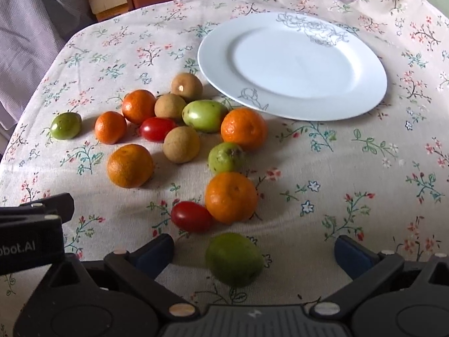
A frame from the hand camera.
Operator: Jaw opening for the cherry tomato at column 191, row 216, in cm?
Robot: Roughly 2 centimetres.
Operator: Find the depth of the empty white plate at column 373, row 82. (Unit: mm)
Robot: The depth is 218 millimetres.
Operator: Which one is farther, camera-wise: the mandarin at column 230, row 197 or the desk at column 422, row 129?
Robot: The desk is further away.
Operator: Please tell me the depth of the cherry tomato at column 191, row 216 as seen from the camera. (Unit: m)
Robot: 0.15 metres from the camera.
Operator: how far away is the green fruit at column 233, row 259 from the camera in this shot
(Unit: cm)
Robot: 12 centimetres from the camera.
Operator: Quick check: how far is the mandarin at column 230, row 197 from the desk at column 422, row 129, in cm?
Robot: Looks like 20 centimetres.
